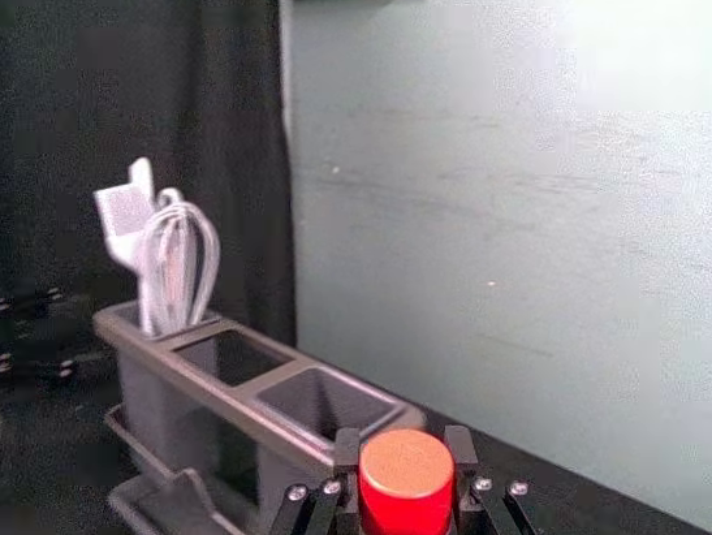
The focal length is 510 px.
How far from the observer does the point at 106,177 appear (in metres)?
0.84

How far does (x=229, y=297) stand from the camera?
1041 mm

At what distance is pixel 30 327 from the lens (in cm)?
43.7

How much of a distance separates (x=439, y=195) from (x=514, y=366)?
0.962 feet

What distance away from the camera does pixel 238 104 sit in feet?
2.98

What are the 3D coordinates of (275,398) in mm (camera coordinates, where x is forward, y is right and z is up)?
(271, -42, -69)

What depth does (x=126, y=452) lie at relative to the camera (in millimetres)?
448

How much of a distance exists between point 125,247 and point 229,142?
2.089 ft

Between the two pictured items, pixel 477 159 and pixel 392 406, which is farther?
pixel 477 159

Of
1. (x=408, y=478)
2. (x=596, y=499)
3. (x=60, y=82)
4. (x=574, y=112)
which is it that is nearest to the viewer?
(x=408, y=478)

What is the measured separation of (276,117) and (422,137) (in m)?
0.29

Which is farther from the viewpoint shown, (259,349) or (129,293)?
(129,293)

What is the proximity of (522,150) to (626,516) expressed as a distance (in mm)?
474

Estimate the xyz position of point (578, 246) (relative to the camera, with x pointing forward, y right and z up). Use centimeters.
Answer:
(69.1, 30.4, 2.9)

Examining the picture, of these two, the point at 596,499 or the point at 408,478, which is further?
the point at 596,499

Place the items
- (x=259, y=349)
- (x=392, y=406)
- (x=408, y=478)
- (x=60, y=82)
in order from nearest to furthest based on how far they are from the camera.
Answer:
1. (x=408, y=478)
2. (x=392, y=406)
3. (x=259, y=349)
4. (x=60, y=82)

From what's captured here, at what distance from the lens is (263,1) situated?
2.804ft

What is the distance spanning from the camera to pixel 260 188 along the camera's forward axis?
97.3 cm

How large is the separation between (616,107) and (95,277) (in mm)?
837

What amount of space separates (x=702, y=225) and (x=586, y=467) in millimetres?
394

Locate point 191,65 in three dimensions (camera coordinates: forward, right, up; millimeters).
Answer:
(859, -276, 340)

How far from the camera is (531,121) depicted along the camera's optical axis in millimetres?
690

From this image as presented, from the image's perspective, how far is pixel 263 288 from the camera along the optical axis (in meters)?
1.04
